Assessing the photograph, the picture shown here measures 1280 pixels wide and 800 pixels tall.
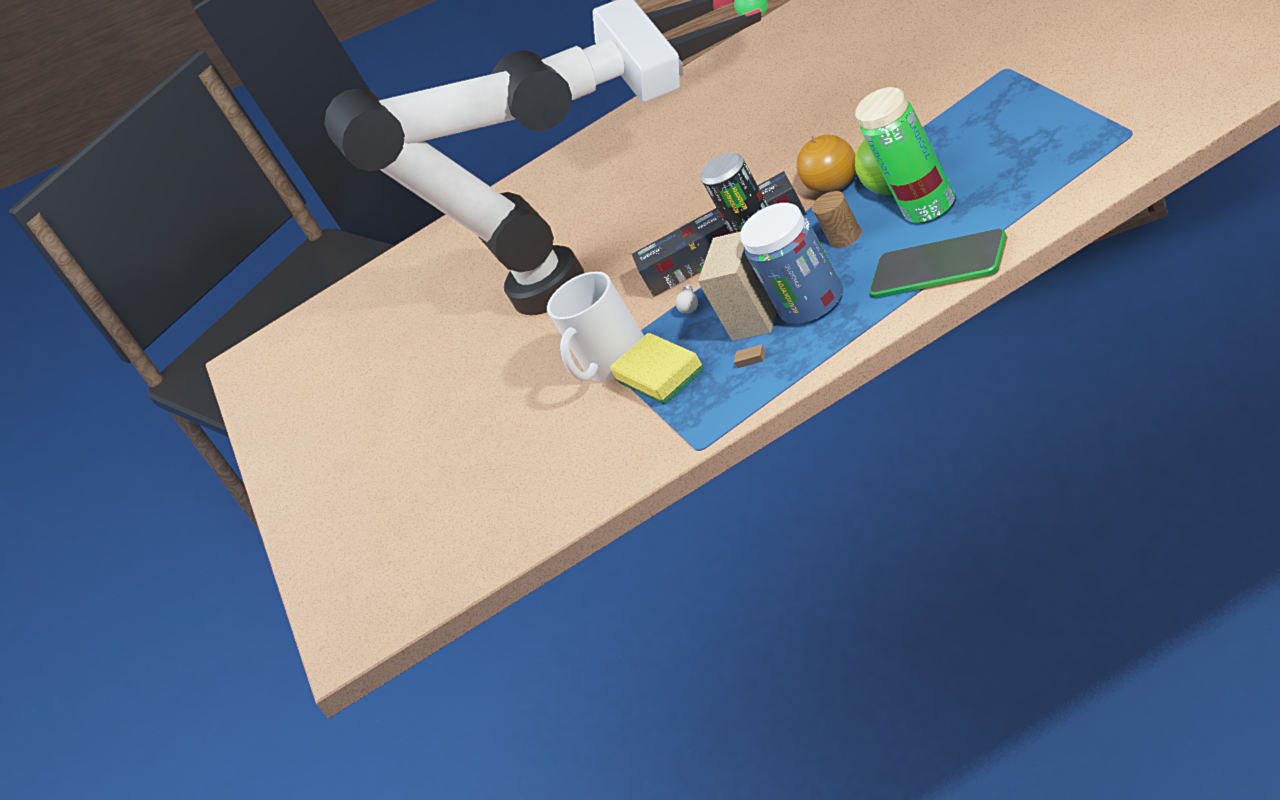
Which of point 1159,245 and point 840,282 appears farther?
point 1159,245

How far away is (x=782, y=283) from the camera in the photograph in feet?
8.66

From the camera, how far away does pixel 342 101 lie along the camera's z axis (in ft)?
9.21

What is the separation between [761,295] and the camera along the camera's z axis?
2.69 m

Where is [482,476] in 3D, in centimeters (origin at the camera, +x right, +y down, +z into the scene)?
(-17.6, 8.5, 275.0)

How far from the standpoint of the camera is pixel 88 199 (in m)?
3.98

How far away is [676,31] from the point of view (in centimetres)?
377.8

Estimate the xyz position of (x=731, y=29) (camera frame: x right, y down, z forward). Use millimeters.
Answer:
(108, -436, 2897)

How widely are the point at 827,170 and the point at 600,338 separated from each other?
1.084 ft

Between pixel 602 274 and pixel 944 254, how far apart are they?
0.39 metres

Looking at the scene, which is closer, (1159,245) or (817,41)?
(817,41)

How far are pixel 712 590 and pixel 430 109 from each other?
121.7 centimetres

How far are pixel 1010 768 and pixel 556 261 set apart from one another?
91.4 centimetres

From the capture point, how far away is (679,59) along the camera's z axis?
9.367 ft

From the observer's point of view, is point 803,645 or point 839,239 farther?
point 803,645

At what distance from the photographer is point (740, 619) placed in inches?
145.73

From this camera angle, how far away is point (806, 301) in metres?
2.65
